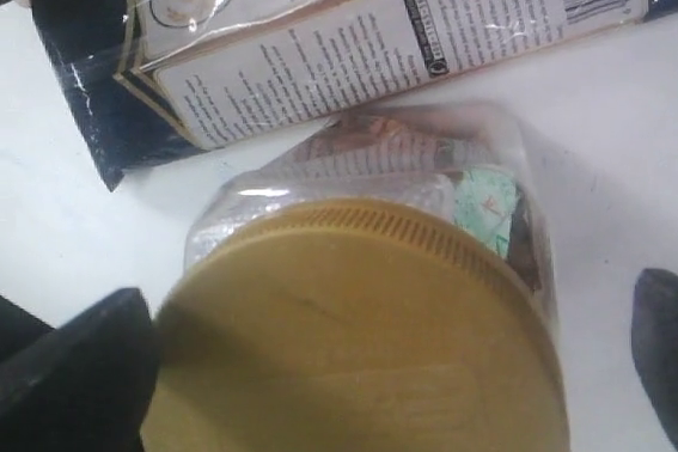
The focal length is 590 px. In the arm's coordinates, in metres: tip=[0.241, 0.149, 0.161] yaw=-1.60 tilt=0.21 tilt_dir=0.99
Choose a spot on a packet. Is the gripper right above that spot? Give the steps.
Packet: pixel (383, 14)
Going straight down, the gripper lands at: (389, 333)
Error right in the picture ~ -0.025 m
Error up in the picture ~ 0.063 m
Picture right, in the arm's axes = (cos(yaw), sin(yaw)) = (cos(-1.60), sin(-1.60)) = (-0.029, -1.000)
Picture up, in the arm's axes = (-sin(yaw), cos(yaw)) = (1.000, -0.029)
Move = error right * picture right + error up * picture up = -0.025 * (-0.029, -1.000) + 0.063 * (1.000, -0.029) = (0.064, 0.023) m
New position = tip + move = (0.241, 0.149) + (0.064, 0.023) = (0.305, 0.172) m
Length of the move = sqrt(0.064**2 + 0.023**2) = 0.068 m
Lined up (within 0.02 m)? 0.068 >= 0.02, so no
